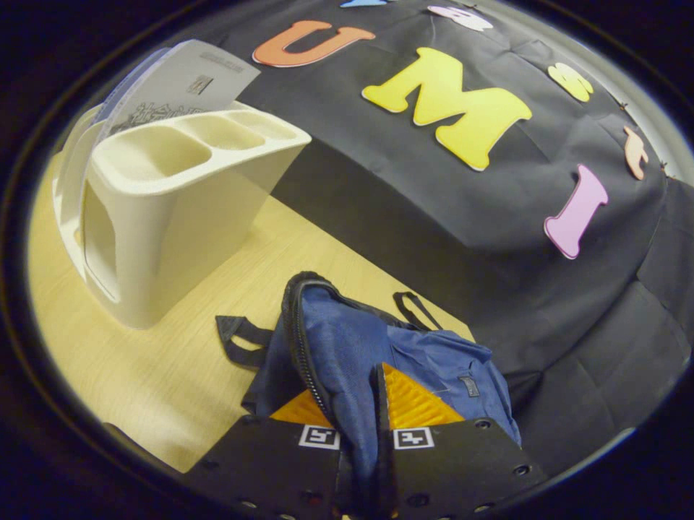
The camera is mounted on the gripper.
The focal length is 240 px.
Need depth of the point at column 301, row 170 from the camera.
Roughly 47.7 centimetres.
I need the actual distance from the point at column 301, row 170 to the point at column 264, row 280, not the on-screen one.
Roughly 31.7 centimetres.
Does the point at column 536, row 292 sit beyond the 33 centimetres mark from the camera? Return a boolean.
True
